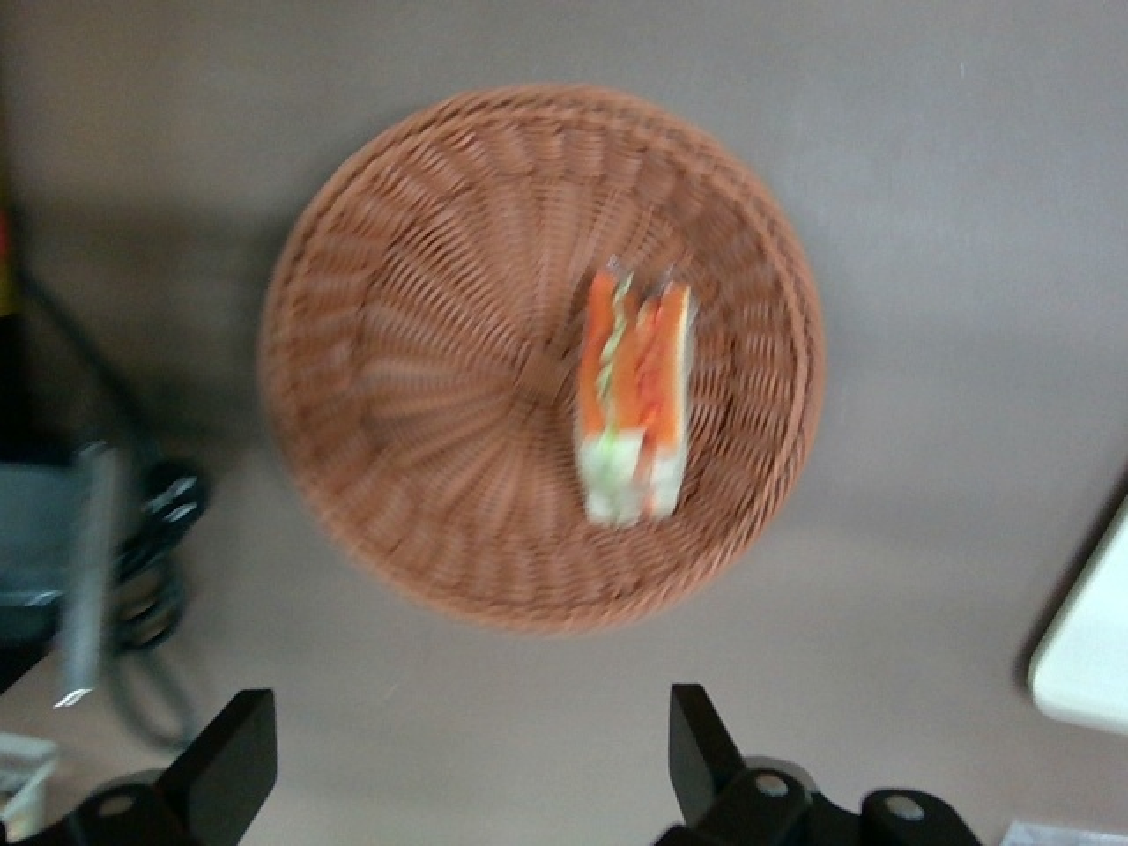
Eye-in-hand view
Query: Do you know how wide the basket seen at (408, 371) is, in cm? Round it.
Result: 29cm
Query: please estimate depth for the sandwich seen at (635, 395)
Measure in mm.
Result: 323mm
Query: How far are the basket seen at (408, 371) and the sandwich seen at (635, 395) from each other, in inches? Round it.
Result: 6in
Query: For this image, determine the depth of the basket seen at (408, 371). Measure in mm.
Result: 396mm
